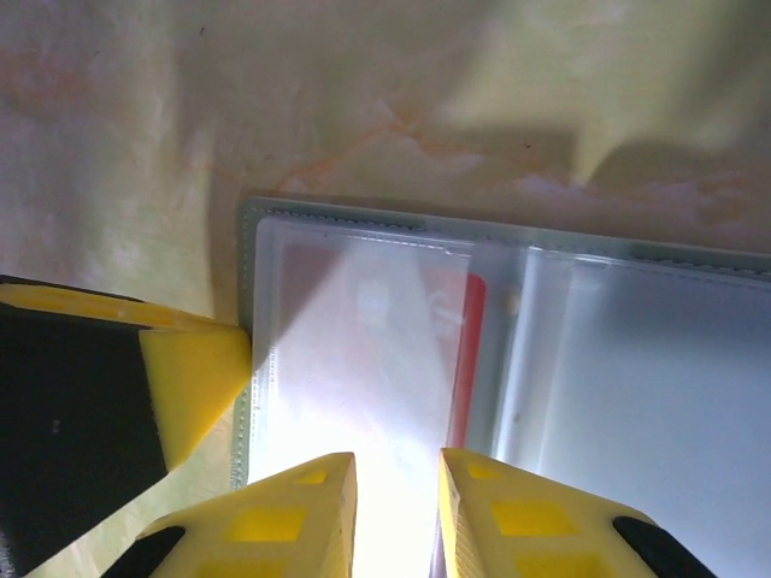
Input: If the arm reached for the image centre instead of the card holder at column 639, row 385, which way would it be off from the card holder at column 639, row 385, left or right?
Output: left
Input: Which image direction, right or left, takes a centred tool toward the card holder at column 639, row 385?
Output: right
